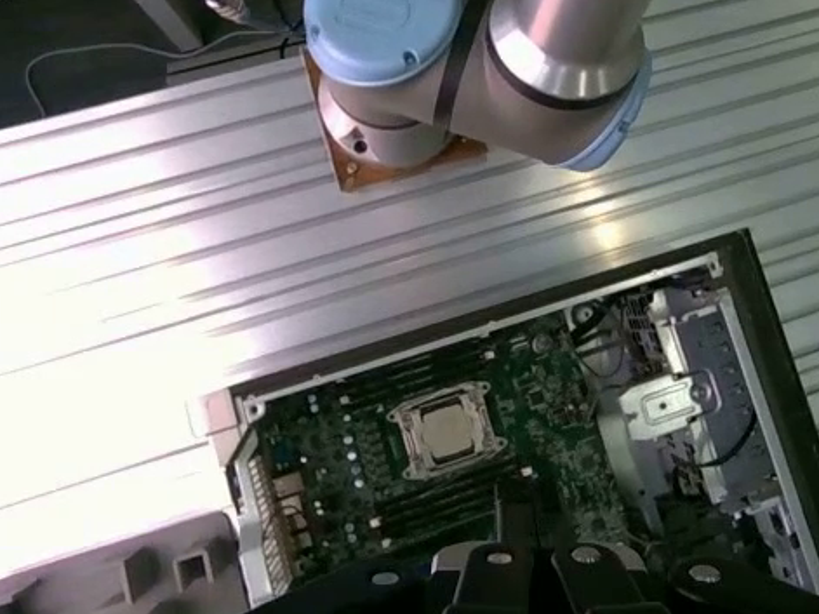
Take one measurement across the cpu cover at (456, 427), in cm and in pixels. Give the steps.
Real size ≈ 8.4 cm
Opposite edges: (405, 443), (490, 418)
Size in pixels = √((490 - 405)² + (443 - 418)²) = 89 px
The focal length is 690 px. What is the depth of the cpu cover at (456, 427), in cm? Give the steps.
Distance from the camera = focal length · real size / size in pixels = 690 · 8.4 / 89 = 65.1 cm
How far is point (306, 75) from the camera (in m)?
0.728
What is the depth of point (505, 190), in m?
0.730
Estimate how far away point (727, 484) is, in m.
0.593
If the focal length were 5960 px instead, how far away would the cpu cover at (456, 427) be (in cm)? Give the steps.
Distance from the camera = focal length · real size / size in pixels = 5960 · 8.4 / 89 = 562.5 cm
